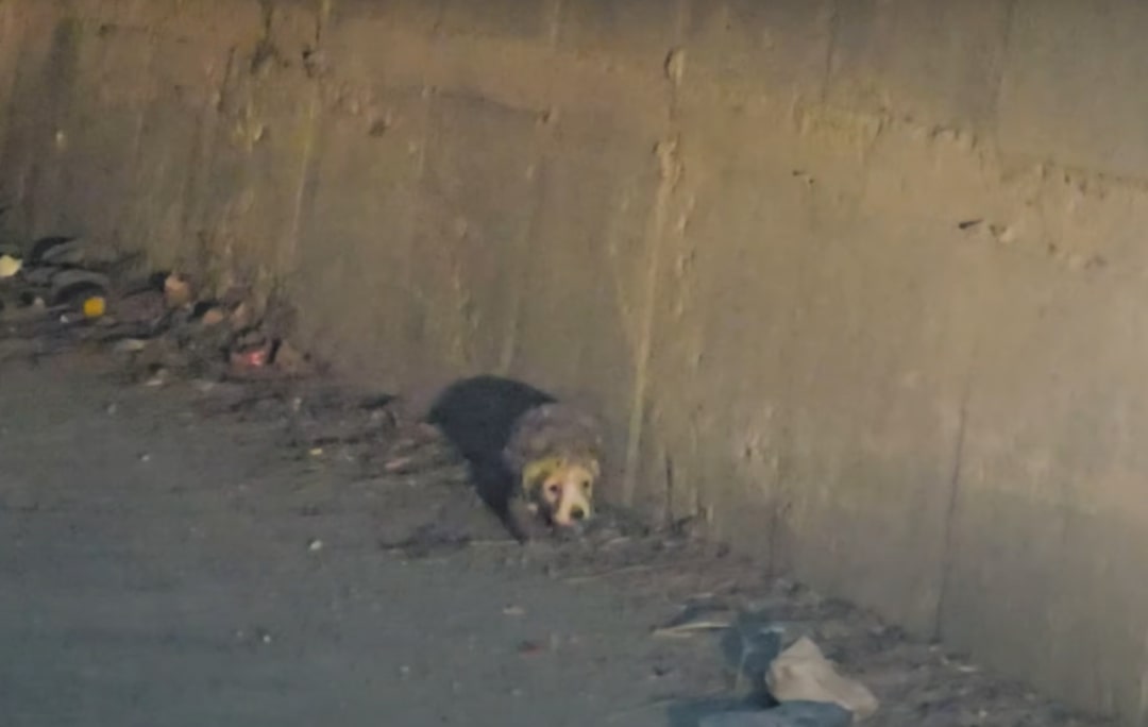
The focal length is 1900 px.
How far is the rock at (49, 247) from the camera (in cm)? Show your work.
Edges: (30, 262), (75, 237)
Real size ≈ 20.0 cm
Apparent size = sqrt((75 - 30)^2 + (262 - 237)^2) = 51 px
Depth = focal length * real size / apparent size = 1900 * 20.0 / 51 = 745.1 cm
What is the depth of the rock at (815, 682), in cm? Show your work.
Edges: (782, 650), (862, 718)
Real size ≈ 24.1 cm
Apparent size = sqrt((862 - 782)^2 + (718 - 650)^2) = 105 px
Depth = focal length * real size / apparent size = 1900 * 24.1 / 105 = 436.1 cm
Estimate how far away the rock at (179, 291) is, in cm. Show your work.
Edges: (177, 272), (177, 306)
Real size ≈ 12.4 cm
Apparent size = 306 - 272 = 34 px
Depth = focal length * real size / apparent size = 1900 * 12.4 / 34 = 692.9 cm
